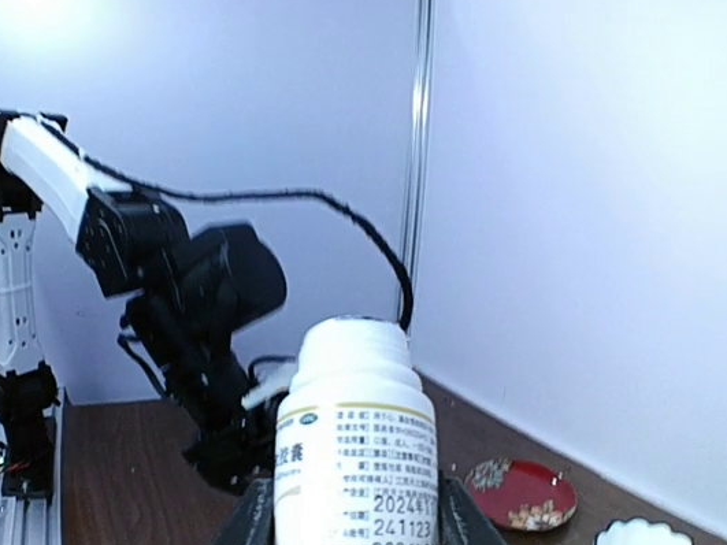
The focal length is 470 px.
**From this vantage point, how far off is the surface at (512, 15)?
A: 30 inches B: 44 inches**
A

**farther from camera: the surface at (342, 284) or the surface at (43, 117)?
A: the surface at (43, 117) B: the surface at (342, 284)**
B

**is the surface at (592, 466) closer than 10 inches to the camera
A: No B: Yes**
A

**In this picture, how far from the camera is the surface at (192, 323)?
A: 12 inches B: 23 inches**
A

**Based on this photo, what's the distance between the surface at (43, 117) and the surface at (512, 15)?
A: 129 inches B: 63 inches C: 263 inches D: 31 inches**
D

**If I'm looking through this camera, how far away is the surface at (718, 382)?
A: 19 inches B: 32 inches**
A

**Camera distance of the surface at (269, 85)?
A: 16 inches B: 31 inches**
B

